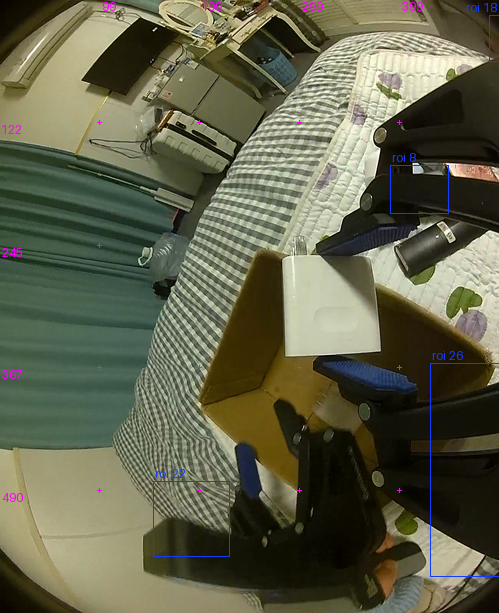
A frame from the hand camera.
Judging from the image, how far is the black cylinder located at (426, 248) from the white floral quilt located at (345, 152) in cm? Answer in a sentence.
The 3D distance between the black cylinder located at (426, 248) and the white floral quilt located at (345, 152) comes to 16.3 cm.

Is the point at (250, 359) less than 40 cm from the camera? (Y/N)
Y.

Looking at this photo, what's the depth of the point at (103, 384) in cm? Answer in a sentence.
The estimated depth of the point at (103, 384) from the camera is 94.4 cm.

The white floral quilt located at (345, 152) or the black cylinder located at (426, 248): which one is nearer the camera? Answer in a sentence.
Between the black cylinder located at (426, 248) and the white floral quilt located at (345, 152), the nearer to the camera turns out to be the black cylinder.

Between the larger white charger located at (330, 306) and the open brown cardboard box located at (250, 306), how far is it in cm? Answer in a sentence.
The estimated distance from the larger white charger located at (330, 306) to the open brown cardboard box located at (250, 306) is 12.6 cm.

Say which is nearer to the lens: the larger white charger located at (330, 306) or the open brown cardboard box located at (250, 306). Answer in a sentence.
Of the larger white charger located at (330, 306) and the open brown cardboard box located at (250, 306), the camera is closer to the larger white charger.

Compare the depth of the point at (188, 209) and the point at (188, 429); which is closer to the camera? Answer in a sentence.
In the comparison between the point at (188, 209) and the point at (188, 429), the closer to the camera is the point at (188, 429).

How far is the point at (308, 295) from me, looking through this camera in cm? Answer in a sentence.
The range from the camera to the point at (308, 295) is 11.1 cm.

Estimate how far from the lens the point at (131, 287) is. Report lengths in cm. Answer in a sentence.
The camera is separated from the point at (131, 287) by 182.4 cm.

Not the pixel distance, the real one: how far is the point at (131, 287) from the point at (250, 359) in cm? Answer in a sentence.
The point at (131, 287) and the point at (250, 359) sit about 189.9 cm from each other.

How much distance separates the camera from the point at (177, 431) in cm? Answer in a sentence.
The point at (177, 431) appears at a camera distance of 42.4 cm.

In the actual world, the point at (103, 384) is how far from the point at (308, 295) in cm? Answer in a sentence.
The segment joining the point at (103, 384) and the point at (308, 295) has a length of 120.7 cm.

